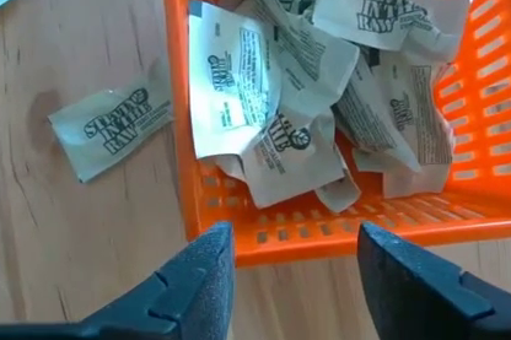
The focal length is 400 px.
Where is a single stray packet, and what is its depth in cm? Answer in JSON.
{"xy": [113, 129], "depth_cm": 17.7}
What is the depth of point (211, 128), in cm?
11.8
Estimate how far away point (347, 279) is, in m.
0.172
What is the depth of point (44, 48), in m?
0.187
